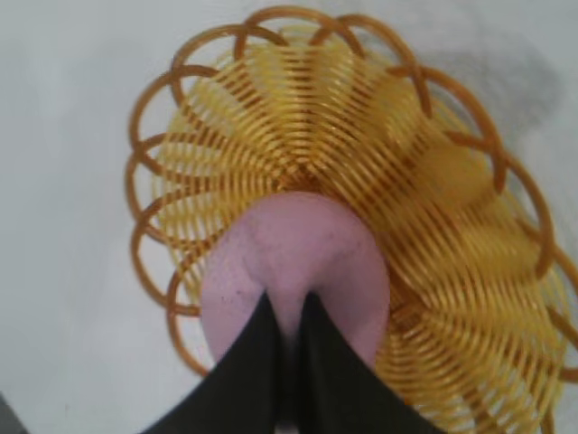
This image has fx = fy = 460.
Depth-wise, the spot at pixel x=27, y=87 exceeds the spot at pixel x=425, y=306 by 5.3 cm.
